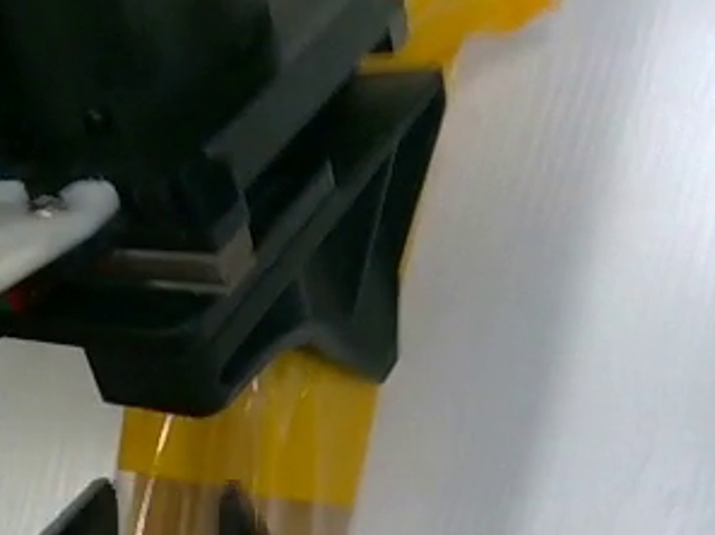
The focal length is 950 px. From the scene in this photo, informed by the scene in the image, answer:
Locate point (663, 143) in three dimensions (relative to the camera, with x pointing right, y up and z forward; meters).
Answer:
(0.080, 0.032, 0.274)

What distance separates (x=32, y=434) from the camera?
0.845 feet

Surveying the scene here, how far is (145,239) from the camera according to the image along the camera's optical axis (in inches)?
5.19

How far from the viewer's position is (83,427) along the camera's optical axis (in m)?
0.258

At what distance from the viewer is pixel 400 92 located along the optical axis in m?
0.193

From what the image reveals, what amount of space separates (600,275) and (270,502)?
0.358 ft

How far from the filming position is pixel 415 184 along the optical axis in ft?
0.736

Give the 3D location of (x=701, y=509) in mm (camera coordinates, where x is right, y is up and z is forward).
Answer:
(90, -64, 260)

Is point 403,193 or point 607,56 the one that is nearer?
point 403,193

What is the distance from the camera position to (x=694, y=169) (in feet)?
0.895

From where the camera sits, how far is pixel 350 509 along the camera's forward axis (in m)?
0.256

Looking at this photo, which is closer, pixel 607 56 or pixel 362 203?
pixel 362 203

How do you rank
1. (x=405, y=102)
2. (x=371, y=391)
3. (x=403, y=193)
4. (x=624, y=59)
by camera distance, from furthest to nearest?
(x=624, y=59), (x=371, y=391), (x=403, y=193), (x=405, y=102)

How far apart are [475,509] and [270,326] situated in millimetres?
126

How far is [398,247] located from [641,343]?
0.080 metres

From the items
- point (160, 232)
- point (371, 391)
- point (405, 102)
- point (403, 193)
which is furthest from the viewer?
point (371, 391)

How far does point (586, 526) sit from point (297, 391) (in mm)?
92

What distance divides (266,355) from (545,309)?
13.3cm

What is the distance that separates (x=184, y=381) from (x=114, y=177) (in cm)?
3.0

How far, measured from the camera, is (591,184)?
272 mm

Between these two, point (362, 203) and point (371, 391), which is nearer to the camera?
point (362, 203)

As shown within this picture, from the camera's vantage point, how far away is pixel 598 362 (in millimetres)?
265

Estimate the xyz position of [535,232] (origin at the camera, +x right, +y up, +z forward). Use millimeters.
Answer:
(47, 8, 269)
